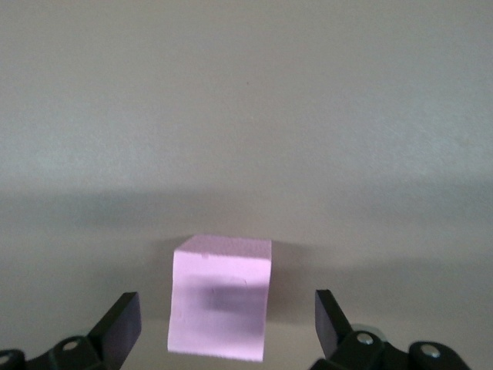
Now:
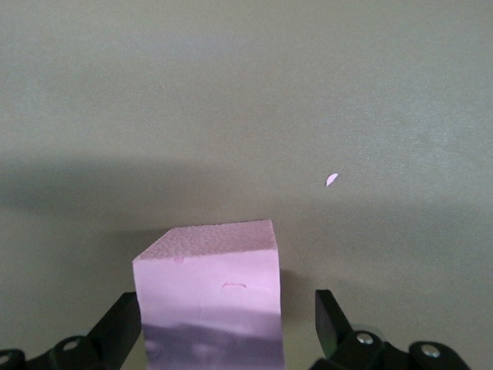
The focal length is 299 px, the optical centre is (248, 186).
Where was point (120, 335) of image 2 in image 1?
on the gripper
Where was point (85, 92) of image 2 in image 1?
[16, 308]
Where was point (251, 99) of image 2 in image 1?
hidden
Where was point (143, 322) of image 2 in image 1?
moved
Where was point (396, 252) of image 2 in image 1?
out of view
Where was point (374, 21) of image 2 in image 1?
[193, 237]
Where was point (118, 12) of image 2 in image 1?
[30, 254]
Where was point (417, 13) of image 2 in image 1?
[220, 229]
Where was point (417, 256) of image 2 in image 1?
out of view
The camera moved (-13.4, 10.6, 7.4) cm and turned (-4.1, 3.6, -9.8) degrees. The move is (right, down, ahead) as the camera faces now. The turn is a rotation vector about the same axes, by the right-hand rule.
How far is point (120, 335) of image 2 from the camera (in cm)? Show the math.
Same point in image 1: it moves with the camera, so can't triangulate
Depth by eye: about 12.5 cm
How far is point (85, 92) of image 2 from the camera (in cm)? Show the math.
Same point in image 1: (16, 308)
Lens distortion: small
Without the rotation = (16, 308) rotated by (4.1, -3.6, 9.8) degrees = (-26, 246)
Parallax in y = 246 - 92 = 154 px
Pixels from centre = 246 - 186 = 60 px
Depth = (focal length * move down - pixels from centre * move ahead) / parallax = (299 * 10.6 - 60 * 7.4) / 154 = (3169.4 - 444) / 154 = 2725.4 / 154 = 17.7 cm
